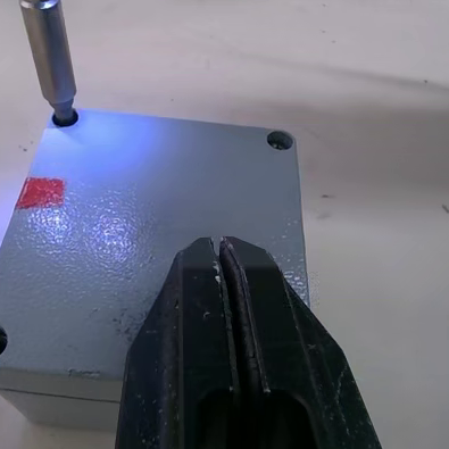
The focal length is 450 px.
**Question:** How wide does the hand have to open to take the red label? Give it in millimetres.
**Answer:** Roughly 11 mm.

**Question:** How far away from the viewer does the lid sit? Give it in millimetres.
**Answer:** Estimated at 108 mm.

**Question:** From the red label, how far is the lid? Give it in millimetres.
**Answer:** approx 31 mm

